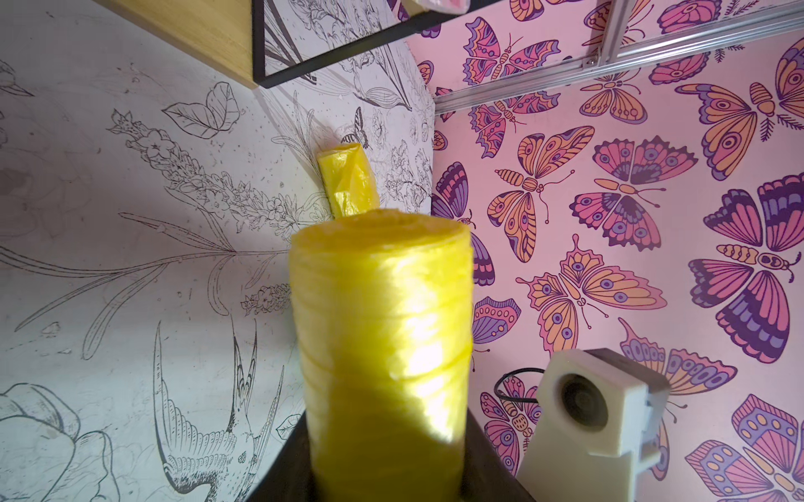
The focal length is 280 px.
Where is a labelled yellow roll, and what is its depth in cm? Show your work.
Pixel: (347, 175)
Edges: (324, 186), (372, 173)
Size in the image = √((372 - 324)² + (186 - 173)²) = 50 px
True size ≈ 6.1 cm
Depth = focal length · true size / size in the image = 280 · 6.1 / 50 = 34.2 cm
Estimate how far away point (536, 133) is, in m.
0.72
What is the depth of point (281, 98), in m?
0.30
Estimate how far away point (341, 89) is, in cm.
40.5
